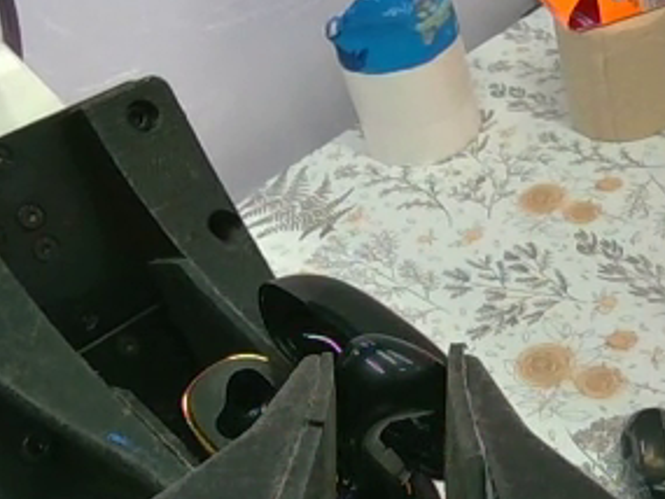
What distance separates the surface at (197, 236) from the camera in cm? Format: JSON
Answer: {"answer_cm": 20.8}
How far does the camera sit from the surface at (591, 409) in cm? Format: JSON
Answer: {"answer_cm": 57.9}
Does the surface at (134, 336) lie farther from the camera than the surface at (584, 406)? Format: JSON
Answer: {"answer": false}
